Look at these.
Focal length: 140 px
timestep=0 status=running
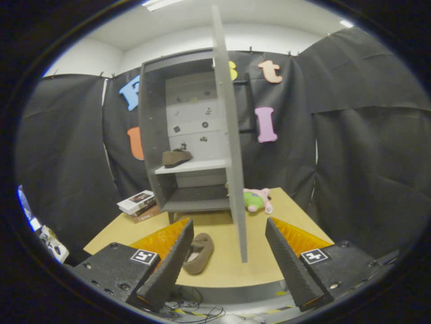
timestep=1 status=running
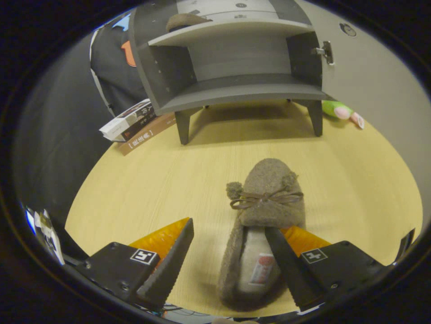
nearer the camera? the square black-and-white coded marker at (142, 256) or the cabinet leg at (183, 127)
Looks like the square black-and-white coded marker.

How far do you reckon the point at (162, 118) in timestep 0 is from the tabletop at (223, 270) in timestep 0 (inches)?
About 34.6 inches.

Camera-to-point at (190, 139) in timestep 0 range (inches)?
It's about 33.0 inches away.

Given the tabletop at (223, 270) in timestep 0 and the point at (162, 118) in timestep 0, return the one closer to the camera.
The tabletop at (223, 270) in timestep 0, it seems.

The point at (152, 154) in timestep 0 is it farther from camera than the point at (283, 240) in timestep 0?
yep

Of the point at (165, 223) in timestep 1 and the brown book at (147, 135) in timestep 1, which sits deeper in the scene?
The more distant is the brown book at (147, 135) in timestep 1.

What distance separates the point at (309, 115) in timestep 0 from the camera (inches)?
Roughly 36.1 inches.

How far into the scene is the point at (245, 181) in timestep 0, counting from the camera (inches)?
The point at (245, 181) in timestep 0 sits about 43.0 inches away.

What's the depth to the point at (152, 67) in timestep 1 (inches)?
8.1 inches.

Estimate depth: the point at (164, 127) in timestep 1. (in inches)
Its depth is about 17.8 inches.

